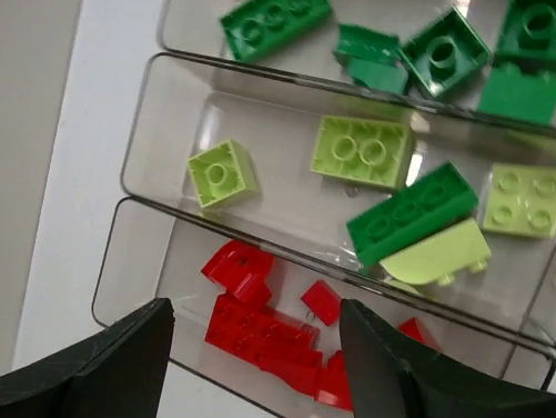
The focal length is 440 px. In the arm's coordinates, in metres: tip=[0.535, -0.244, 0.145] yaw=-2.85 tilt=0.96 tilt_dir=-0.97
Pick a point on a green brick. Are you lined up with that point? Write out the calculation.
Green brick: pixel (437, 199)
Spot straight below the gripper: (341, 289)
Error right in the image: about 0.056 m
Error up in the image: about 0.047 m
Image right, in the arm's axes = (cos(yaw), sin(yaw)) = (cos(-2.85), sin(-2.85)) = (-0.958, -0.287)
Image up, in the arm's axes = (-sin(yaw), cos(yaw)) = (0.287, -0.958)
Move = error right * image right + error up * image up = 0.056 * (-0.958, -0.287) + 0.047 * (0.287, -0.958) = (-0.040, -0.061) m
New position = tip + move = (0.535, -0.244) + (-0.040, -0.061) = (0.495, -0.305) m
Length of the move = sqrt((-0.040)^2 + (-0.061)^2) = 0.073 m
Lined up (within 0.02 m)? 0.073 >= 0.02, so no
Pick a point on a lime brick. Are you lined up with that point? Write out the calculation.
Lime brick: pixel (526, 195)
Spot straight below the gripper: (341, 289)
Error right in the image: about 0.094 m
Error up in the image: about 0.047 m
Image right, in the arm's axes = (cos(yaw), sin(yaw)) = (cos(-2.85), sin(-2.85)) = (-0.958, -0.287)
Image up, in the arm's axes = (-sin(yaw), cos(yaw)) = (0.287, -0.958)
Move = error right * image right + error up * image up = 0.094 * (-0.958, -0.287) + 0.047 * (0.287, -0.958) = (-0.077, -0.072) m
New position = tip + move = (0.535, -0.244) + (-0.077, -0.072) = (0.458, -0.316) m
Length of the move = sqrt((-0.077)^2 + (-0.072)^2) = 0.105 m
Lined up (within 0.02 m)? 0.105 >= 0.02, so no
